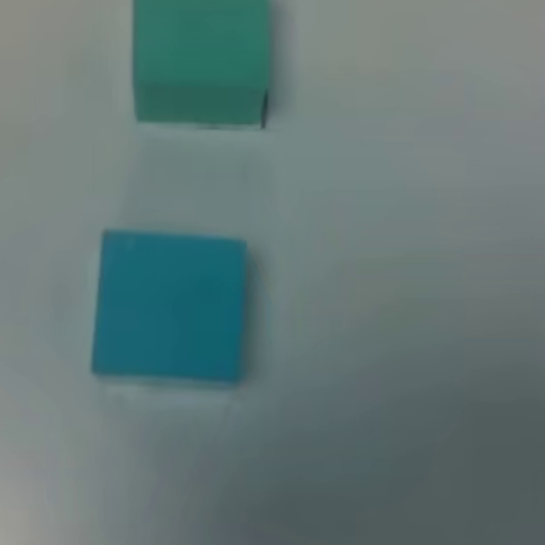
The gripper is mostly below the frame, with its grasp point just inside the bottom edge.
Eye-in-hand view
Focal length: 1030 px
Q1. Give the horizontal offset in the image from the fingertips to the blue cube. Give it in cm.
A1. Left 1.9 cm.

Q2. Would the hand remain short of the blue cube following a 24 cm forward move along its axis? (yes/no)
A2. No.

